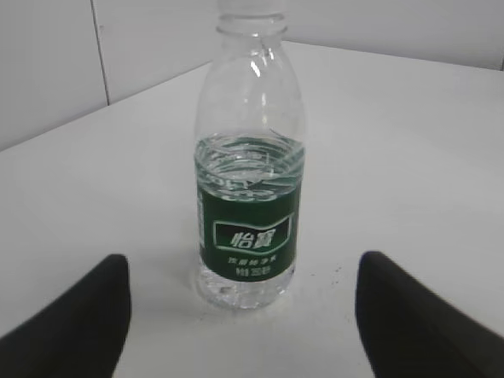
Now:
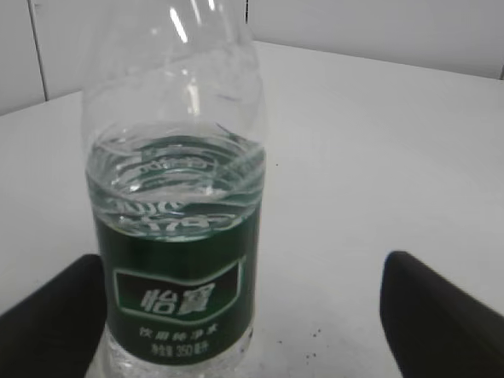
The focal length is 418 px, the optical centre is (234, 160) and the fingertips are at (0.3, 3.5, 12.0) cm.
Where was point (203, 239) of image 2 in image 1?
[269, 200]
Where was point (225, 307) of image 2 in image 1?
[281, 244]
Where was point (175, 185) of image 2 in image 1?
[249, 170]
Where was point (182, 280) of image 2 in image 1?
[257, 226]
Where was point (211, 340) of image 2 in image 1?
[272, 265]
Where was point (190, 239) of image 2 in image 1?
[262, 201]
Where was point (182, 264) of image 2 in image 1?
[256, 216]
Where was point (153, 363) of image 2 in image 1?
[236, 281]
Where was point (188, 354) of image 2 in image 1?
[258, 274]
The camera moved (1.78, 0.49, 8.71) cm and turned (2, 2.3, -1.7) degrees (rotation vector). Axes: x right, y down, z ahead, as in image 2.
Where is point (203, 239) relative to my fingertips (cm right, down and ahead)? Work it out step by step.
Same point in image 1: (269, 200)
Lens distortion: small
Without the rotation = (269, 200) rotated by (-2, -2.3, 1.7) degrees = (251, 215)
Shift in x = 251 - 203 = 48 px
Pixels from centre = 251 - 234 = 17 px
Depth = (focal length · move right - pixels from centre · move ahead) / shift = (418 · 1.78 - 17 · 8.71) / 48 = (744.04 - 148.07) / 48 = 595.97 / 48 = 12.4 cm
Right of the camera = (x - centre x) · depth / focal length = (203 - 234) · 12.4 / 418 = -0.9 cm
Down from the camera = (y - centre y) · depth / focal length = (239 - 160) · 12.4 / 418 = 2.3 cm
Offset = (right, down, depth) - fingertips = (-0.9, 2.3, 12.4) - (0.3, 3.5, 12.0) = (-1.2, -1.2, 0.4) cm
Is that point where the fingertips would close? maybe
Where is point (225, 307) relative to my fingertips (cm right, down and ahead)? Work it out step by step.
Same point in image 1: (281, 244)
Lens distortion: small
Without the rotation = (281, 244) rotated by (-2, -2.3, 1.7) degrees = (262, 260)
Shift in y = 260 - 307 = -47 px
Pixels from centre = 260 - 160 = 100 px
Depth = (focal length · move down - pixels from centre · move ahead) / shift = (418 · 0.49 - 100 · 8.71) / (-47) = (204.82 - 871) / (-47) = -666.18 / (-47) = 14.2 cm
Right of the camera = (x - centre x) · depth / focal length = (225 - 234) · 14.2 / 418 = -0.3 cm
Down from the camera = (y - centre y) · depth / focal length = (307 - 160) · 14.2 / 418 = 5.0 cm
Offset = (right, down, depth) - fingertips = (-0.3, 5.0, 14.2) - (0.3, 3.5, 12.0) = (-0.6, 1.5, 2.2) cm
Is that point where the fingertips would close? no
